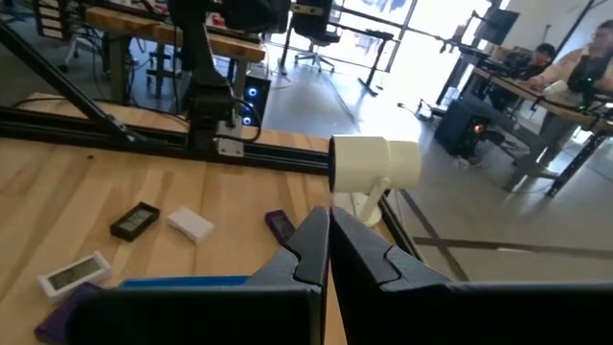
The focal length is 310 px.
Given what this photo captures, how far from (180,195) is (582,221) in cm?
358.8

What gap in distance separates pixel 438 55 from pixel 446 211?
285.1 centimetres

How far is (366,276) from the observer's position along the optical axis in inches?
2.62

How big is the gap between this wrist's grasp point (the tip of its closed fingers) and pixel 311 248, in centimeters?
3.7

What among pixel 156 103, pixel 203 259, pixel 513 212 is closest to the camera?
pixel 203 259

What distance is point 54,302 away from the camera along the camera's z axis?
13.29 inches

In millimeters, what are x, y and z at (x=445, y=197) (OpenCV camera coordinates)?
(1154, 210, 2565)

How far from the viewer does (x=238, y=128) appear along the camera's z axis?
0.720 metres

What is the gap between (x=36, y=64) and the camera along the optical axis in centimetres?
49.3

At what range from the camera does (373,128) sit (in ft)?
11.055

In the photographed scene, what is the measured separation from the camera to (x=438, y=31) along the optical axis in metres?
4.181

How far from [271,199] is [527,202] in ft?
10.272

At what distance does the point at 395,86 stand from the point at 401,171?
4.452 m

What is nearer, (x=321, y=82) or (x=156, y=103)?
(x=156, y=103)

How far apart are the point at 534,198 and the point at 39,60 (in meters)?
3.651

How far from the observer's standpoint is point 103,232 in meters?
0.438

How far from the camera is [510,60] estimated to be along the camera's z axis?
3425 mm

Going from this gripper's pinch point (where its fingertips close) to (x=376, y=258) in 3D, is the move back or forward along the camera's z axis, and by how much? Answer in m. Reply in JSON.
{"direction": "back", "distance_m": 0.041}

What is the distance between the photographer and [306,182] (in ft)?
2.219

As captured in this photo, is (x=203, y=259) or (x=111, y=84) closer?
(x=203, y=259)

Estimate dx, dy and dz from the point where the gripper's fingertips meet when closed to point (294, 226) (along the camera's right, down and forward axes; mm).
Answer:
(-30, 77, 444)

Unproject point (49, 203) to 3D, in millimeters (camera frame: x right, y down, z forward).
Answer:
(-375, 46, 453)

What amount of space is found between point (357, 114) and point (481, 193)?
153.6cm

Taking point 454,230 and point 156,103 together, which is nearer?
point 454,230

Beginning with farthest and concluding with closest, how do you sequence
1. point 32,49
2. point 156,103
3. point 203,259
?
point 156,103
point 32,49
point 203,259

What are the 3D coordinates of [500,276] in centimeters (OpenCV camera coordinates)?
(120.9, 64.6, 192.2)

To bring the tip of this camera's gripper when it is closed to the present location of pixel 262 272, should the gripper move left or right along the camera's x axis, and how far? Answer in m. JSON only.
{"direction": "left", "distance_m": 0.019}
